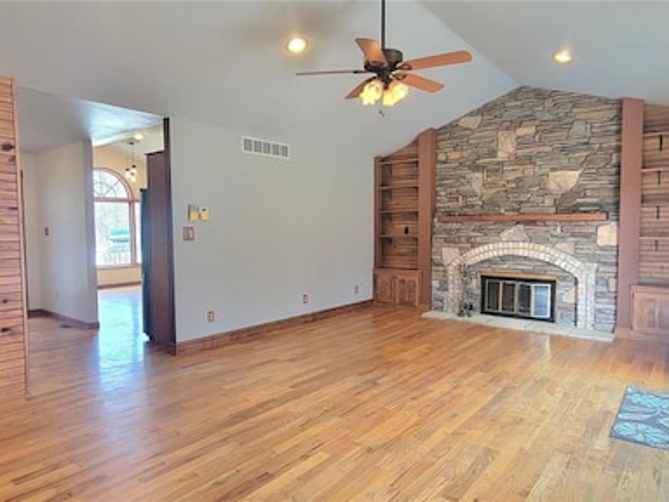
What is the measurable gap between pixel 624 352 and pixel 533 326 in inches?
49.2

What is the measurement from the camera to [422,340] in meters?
5.69

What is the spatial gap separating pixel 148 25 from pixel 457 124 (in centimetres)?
496

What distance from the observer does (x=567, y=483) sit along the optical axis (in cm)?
260

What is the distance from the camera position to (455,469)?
2737 millimetres

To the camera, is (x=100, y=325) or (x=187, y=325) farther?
(x=100, y=325)

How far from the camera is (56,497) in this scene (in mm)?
2420

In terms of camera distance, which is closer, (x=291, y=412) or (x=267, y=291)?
(x=291, y=412)

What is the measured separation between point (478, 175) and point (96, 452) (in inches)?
237

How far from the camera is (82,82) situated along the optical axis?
3.98 meters

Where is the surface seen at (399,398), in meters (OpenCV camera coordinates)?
(0.51, 1.16, 3.83)

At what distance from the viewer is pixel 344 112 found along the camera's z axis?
19.7 ft

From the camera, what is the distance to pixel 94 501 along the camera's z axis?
2.40 metres

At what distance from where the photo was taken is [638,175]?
5.88 metres

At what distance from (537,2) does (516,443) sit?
3.05 metres

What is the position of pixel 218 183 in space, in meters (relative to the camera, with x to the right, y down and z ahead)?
(-1.32, -0.76, 5.47)

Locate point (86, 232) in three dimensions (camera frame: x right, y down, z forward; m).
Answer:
(-3.29, -0.24, 6.33)

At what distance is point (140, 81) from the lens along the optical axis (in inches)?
165

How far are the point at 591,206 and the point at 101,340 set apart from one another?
20.9 feet

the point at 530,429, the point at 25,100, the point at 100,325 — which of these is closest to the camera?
the point at 530,429

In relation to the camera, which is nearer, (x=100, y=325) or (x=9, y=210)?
(x=9, y=210)

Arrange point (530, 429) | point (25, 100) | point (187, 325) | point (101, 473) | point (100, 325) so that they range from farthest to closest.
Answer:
1. point (100, 325)
2. point (187, 325)
3. point (25, 100)
4. point (530, 429)
5. point (101, 473)

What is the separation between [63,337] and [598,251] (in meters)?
6.80
